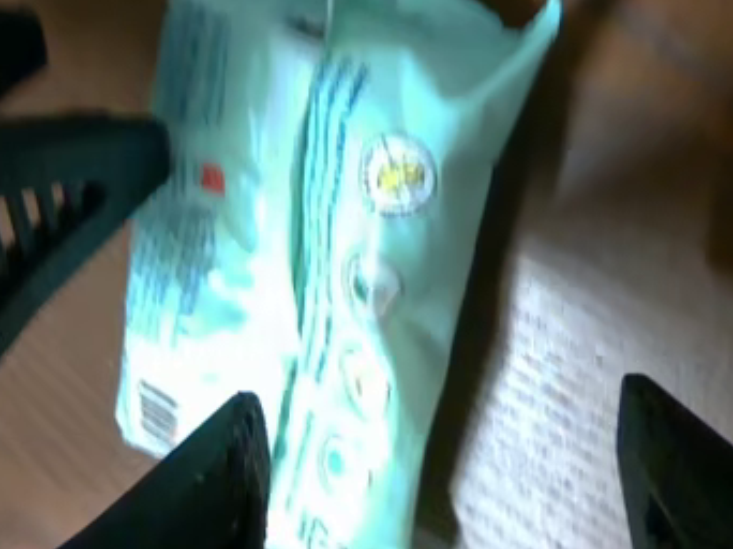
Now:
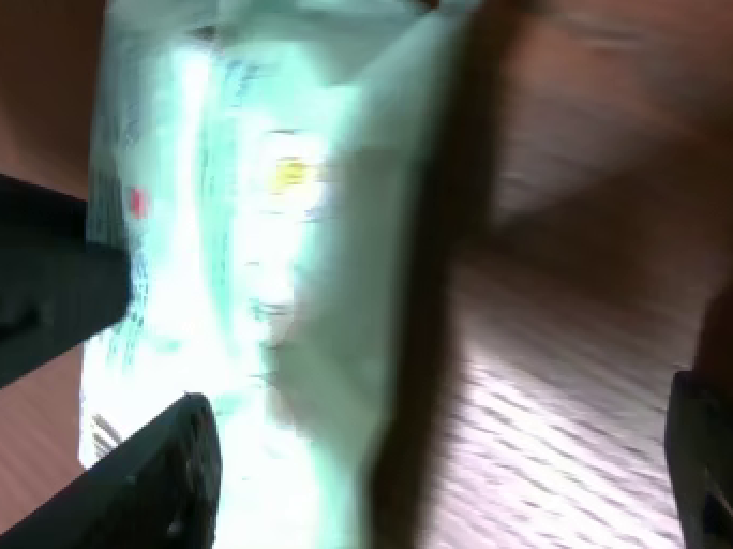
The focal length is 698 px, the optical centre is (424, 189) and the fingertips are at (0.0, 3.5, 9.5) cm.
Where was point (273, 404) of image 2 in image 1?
[351, 370]
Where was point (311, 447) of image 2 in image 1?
[387, 410]
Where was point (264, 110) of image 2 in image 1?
[374, 113]
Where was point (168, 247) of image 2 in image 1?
[246, 225]
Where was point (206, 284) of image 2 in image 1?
[287, 263]
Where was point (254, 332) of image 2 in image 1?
[333, 310]
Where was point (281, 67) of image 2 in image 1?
[383, 76]
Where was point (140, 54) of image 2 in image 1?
[229, 39]
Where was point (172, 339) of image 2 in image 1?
[236, 311]
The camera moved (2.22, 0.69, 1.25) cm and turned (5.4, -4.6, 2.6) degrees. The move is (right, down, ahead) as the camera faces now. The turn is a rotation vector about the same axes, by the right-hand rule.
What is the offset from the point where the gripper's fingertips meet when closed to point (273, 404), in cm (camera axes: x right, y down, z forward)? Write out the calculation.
Same point in image 1: (351, 370)
Lens distortion: small
With the camera's turn undone = (351, 370) rotated by (-5.4, 4.6, -2.6) degrees = (416, 443)
Shift in x = 416 - 273 = 143 px
Pixels from centre = 416 - 424 = -8 px
Depth = (focal length × move right - pixels from centre × move ahead) / shift = (698 × 2.22 - (-8) × 1.25) / 143 = (1549.56 - (-10)) / 143 = 1559.56 / 143 = 10.9 cm
Right of the camera = (x - centre x) × depth / focal length = (273 - 424) × 10.9 / 698 = -2.4 cm
Down from the camera = (y - centre y) × depth / focal length = (404 - 189) × 10.9 / 698 = 3.4 cm
Offset = (right, down, depth) - fingertips = (-2.4, 3.4, 10.9) - (0.0, 3.5, 9.5) = (-2.4, -0.1, 1.4) cm
Between the fingers? maybe
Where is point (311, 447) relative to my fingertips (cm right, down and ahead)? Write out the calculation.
Same point in image 1: (387, 410)
Lens distortion: small
With the camera's turn undone = (387, 410) rotated by (-5.4, 4.6, -2.6) degrees = (455, 485)
Shift in x = 455 - 311 = 144 px
Pixels from centre = 455 - 424 = 31 px
Depth = (focal length × move right - pixels from centre × move ahead) / shift = (698 × 2.22 - 31 × 1.25) / 144 = (1549.56 - 38.75) / 144 = 1510.81 / 144 = 10.5 cm
Right of the camera = (x - centre x) × depth / focal length = (311 - 424) × 10.5 / 698 = -1.7 cm
Down from the camera = (y - centre y) × depth / focal length = (447 - 189) × 10.5 / 698 = 3.9 cm
Offset = (right, down, depth) - fingertips = (-1.7, 3.9, 10.5) - (0.0, 3.5, 9.5) = (-1.7, 0.4, 1.0) cm
Between the fingers? maybe
